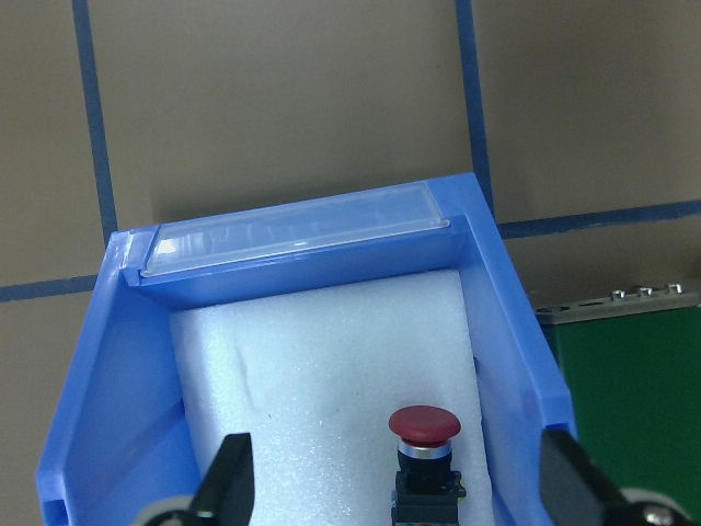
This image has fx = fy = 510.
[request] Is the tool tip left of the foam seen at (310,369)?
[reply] no
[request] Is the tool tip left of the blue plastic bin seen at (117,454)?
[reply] no
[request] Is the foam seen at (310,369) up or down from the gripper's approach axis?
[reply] down
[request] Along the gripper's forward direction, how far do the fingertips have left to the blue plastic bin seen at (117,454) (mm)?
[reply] 71 mm
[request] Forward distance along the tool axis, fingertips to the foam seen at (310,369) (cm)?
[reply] 13.9 cm
